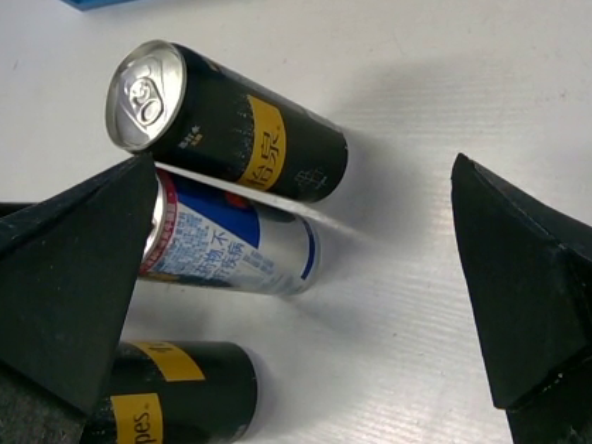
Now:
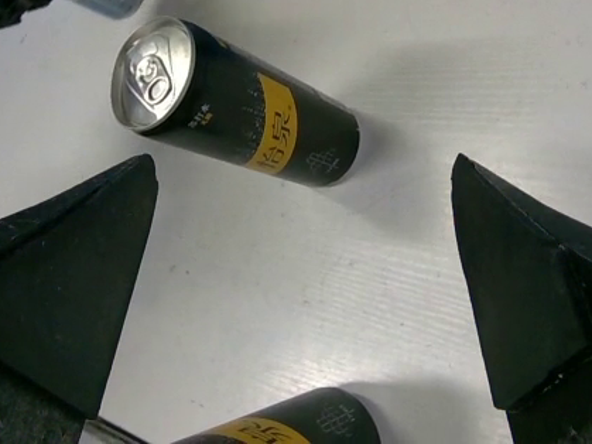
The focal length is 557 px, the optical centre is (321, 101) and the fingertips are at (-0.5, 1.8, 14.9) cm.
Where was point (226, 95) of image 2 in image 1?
[216, 116]
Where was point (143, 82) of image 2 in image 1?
[136, 104]
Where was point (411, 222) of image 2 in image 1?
[400, 234]
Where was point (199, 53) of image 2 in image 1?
[190, 75]
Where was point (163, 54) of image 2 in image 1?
[155, 76]
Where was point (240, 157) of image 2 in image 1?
[231, 175]
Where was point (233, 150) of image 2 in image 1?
[224, 169]
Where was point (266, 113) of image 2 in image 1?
[255, 133]
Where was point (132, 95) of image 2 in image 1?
[125, 116]
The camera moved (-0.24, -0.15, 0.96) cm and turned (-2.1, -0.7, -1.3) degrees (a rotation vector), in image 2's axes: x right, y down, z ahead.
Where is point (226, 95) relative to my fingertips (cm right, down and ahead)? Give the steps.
Match in image 1: (216, 116)
Lens distortion: small
Without the rotation = (216, 116) rotated by (2.1, 0.7, 1.3) degrees = (223, 93)
Shift in x = 223 - 226 = -3 px, too small to triangulate
Estimated depth ~ 24.6 cm
Right of the camera = (x - centre x) * depth / focal length = (226 - 321) * 24.6 / 557 = -4.2 cm
Down from the camera = (y - centre y) * depth / focal length = (95 - 101) * 24.6 / 557 = -0.3 cm
Offset = (right, down, depth) - fingertips = (-4.2, -0.3, 24.6) - (-0.5, 1.8, 14.9) = (-3.7, -2.1, 9.7) cm
Between the fingers? no
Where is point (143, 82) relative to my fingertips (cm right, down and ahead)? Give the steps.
Match in image 1: (136, 104)
Lens distortion: small
Without the rotation = (136, 104) rotated by (2.1, 0.7, 1.3) degrees = (144, 80)
Shift in y = 80 - 82 = -2 px, too small to triangulate
Estimated depth ~ 24.7 cm
Right of the camera = (x - centre x) * depth / focal length = (143 - 321) * 24.7 / 557 = -7.9 cm
Down from the camera = (y - centre y) * depth / focal length = (82 - 101) * 24.7 / 557 = -0.8 cm
Offset = (right, down, depth) - fingertips = (-7.9, -0.8, 24.7) - (-0.5, 1.8, 14.9) = (-7.4, -2.6, 9.8) cm
Between the fingers? no
